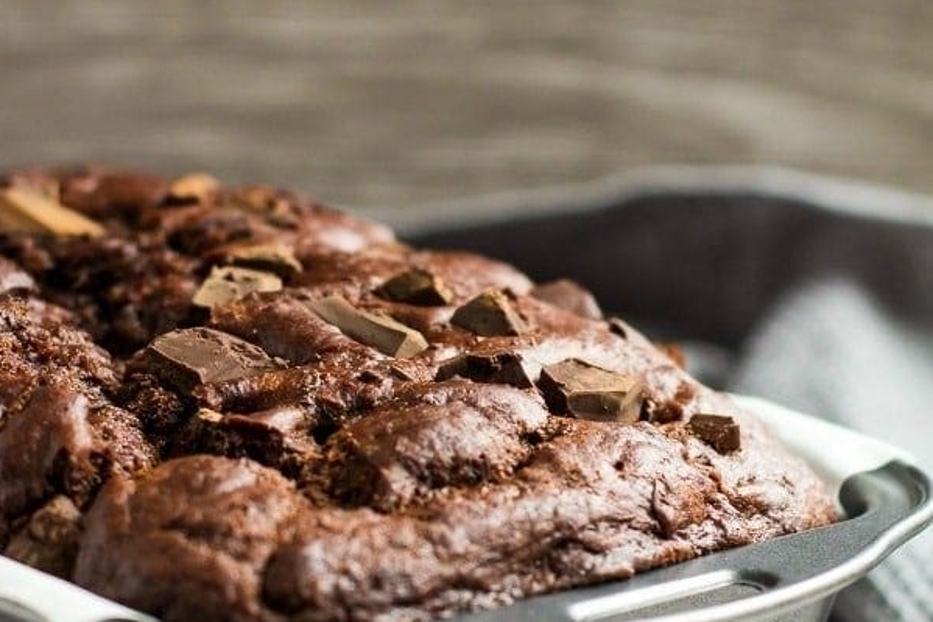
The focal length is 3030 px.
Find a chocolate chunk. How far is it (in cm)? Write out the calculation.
Pixel: (201, 359)
Endpoints: (137, 359), (271, 360)
Apparent span = √((271 - 137)² + (360 - 359)²) = 134 px
True span ≈ 2.1 cm
Depth = focal length × true span / apparent span = 3030 × 2.1 / 134 = 47.5 cm
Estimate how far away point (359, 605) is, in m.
0.421
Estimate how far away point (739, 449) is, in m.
0.484
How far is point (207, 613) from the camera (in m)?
0.416
